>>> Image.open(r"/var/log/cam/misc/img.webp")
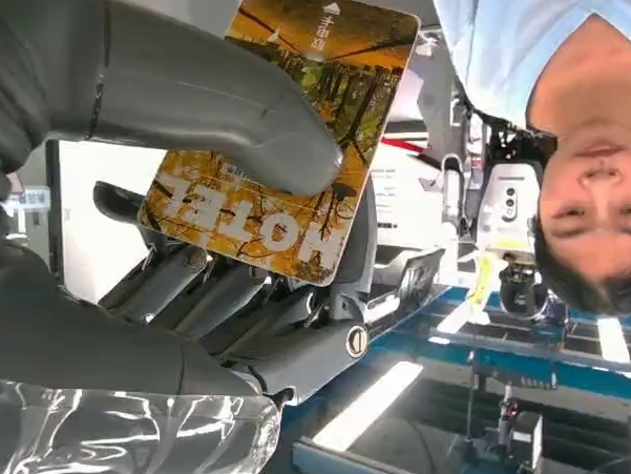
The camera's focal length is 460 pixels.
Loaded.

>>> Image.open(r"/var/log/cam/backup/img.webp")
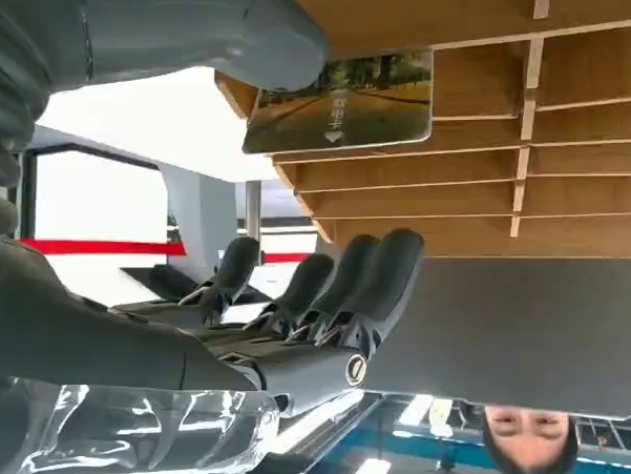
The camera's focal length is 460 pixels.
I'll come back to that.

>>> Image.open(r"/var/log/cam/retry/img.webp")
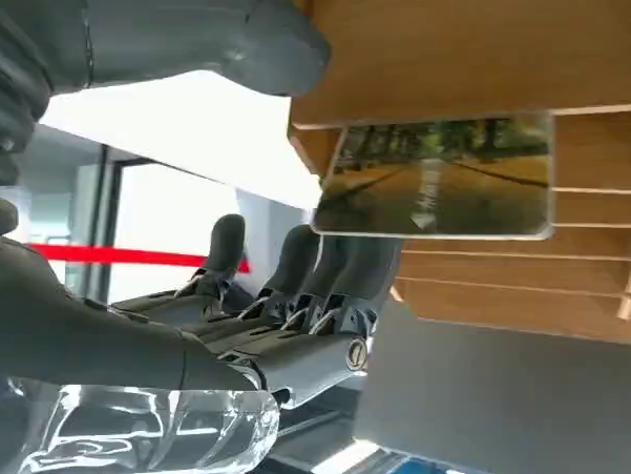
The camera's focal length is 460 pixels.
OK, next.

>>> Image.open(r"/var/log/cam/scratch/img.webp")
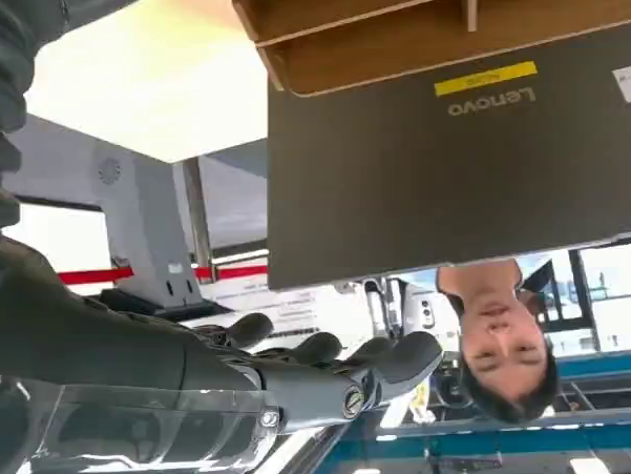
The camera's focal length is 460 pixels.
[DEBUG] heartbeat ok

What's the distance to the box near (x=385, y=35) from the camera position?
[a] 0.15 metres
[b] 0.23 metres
b
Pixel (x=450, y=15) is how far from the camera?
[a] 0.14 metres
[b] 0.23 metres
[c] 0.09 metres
b
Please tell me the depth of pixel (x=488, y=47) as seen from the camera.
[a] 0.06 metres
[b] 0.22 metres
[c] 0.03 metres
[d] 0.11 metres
b
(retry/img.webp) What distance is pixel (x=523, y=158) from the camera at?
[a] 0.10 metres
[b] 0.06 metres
a
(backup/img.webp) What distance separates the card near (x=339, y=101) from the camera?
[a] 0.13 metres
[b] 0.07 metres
a
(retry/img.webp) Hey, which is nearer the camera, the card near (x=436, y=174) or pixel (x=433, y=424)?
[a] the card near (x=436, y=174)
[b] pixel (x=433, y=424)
a
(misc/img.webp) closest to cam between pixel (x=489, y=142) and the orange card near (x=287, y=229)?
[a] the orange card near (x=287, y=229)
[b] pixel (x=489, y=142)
a
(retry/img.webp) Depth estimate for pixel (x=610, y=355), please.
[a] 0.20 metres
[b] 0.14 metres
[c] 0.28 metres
c
